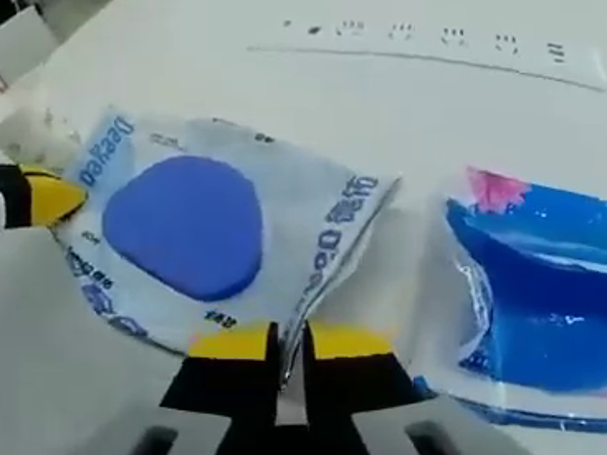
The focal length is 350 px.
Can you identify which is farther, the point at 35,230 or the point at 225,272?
the point at 35,230

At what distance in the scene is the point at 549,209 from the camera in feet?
0.426

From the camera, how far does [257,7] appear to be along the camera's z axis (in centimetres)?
30.9

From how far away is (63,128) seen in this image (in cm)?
21.5

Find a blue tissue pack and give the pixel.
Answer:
(578, 303)

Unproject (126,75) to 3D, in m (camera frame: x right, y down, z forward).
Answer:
(-0.184, -0.153, 0.305)

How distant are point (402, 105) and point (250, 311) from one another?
0.144 m

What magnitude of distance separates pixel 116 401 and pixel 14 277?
148 mm

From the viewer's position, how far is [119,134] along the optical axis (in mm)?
216

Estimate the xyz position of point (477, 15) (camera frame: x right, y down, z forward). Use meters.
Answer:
(0.148, -0.168, 0.225)

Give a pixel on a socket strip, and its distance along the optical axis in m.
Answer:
(429, 40), 0.220 m

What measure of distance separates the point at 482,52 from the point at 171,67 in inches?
10.54

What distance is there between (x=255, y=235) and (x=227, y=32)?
238mm

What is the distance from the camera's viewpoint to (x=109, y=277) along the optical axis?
17.3 centimetres

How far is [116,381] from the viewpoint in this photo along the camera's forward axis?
14.9cm

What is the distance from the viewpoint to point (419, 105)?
7.56 inches

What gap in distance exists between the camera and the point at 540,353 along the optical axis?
0.357ft

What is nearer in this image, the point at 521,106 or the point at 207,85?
the point at 521,106

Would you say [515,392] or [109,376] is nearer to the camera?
[515,392]
